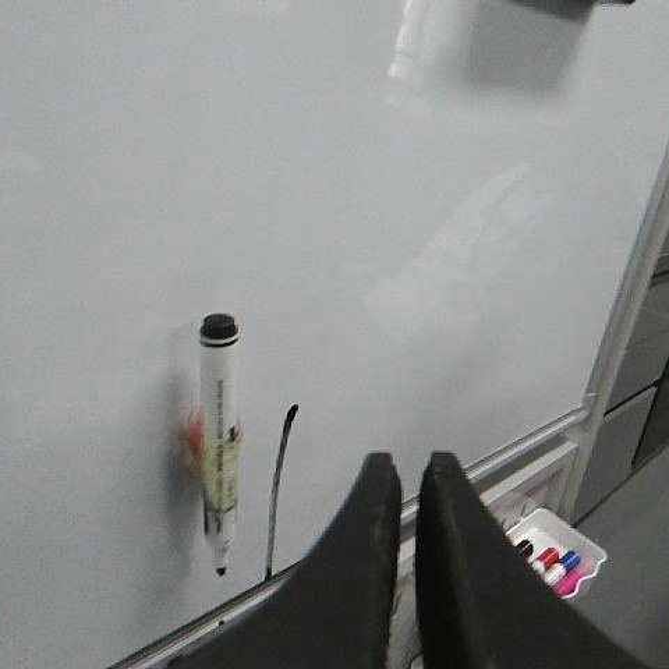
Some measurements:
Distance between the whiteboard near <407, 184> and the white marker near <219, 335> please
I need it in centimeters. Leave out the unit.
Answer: 13.6
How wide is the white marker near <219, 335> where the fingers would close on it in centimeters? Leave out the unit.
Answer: 1.6
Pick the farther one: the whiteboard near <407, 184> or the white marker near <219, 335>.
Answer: whiteboard
